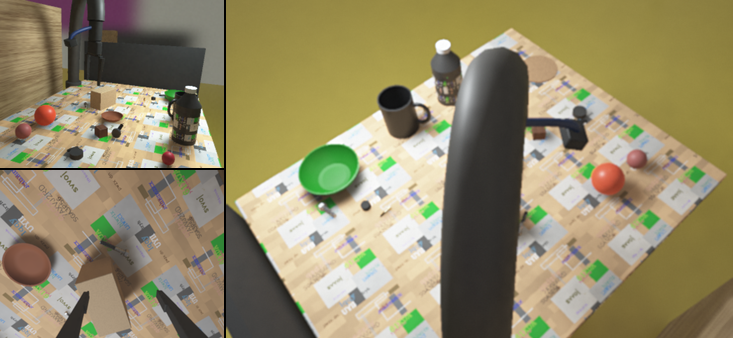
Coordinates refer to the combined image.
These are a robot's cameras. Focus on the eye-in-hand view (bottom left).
- If I'm looking through this camera, how far away is the bolt seen at 115,248?
- 24.8cm
- quick q: the bowl seen at 26,264 farther from cam than point 98,316?
- yes
- How far is the box seen at 103,297 from me, looking through this camera?
- 20.5cm
- which one is more distant point 95,302 or point 29,330
- point 29,330
- Depth to point 163,256, please.
- 26.8cm
- Find the depth of point 5,282.
- 26.6cm
- Between the box seen at 103,297 and the bowl seen at 26,264, what's the distance?
- 15.6cm
